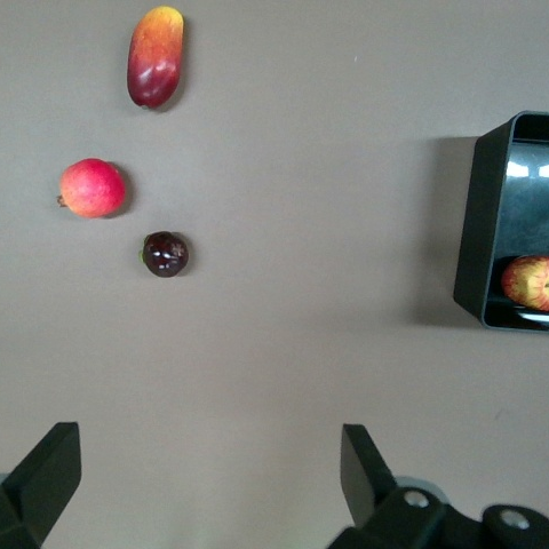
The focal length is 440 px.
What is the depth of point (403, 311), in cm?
61.3
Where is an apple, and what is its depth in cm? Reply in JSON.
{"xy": [540, 283], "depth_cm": 52.8}
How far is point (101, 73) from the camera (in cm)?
58.9
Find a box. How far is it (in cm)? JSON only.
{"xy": [533, 203], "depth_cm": 57.8}
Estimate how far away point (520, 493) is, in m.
0.644
